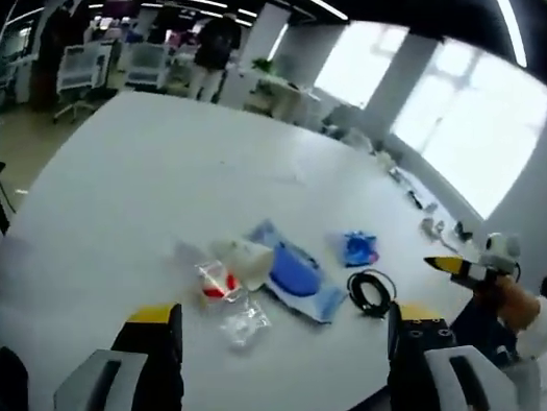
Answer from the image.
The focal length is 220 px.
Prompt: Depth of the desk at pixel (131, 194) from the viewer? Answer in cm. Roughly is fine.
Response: The desk at pixel (131, 194) sits about 37 cm away.

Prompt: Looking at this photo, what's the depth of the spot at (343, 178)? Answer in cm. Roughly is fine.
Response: Maybe 85 cm.

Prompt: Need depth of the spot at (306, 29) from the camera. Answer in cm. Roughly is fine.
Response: Estimated at 432 cm.

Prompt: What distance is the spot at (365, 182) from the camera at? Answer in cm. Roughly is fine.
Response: The depth is 95 cm.

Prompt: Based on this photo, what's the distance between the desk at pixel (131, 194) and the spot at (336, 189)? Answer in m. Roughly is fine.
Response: I get 0.62 m.

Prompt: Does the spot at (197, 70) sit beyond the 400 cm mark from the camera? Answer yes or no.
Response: no

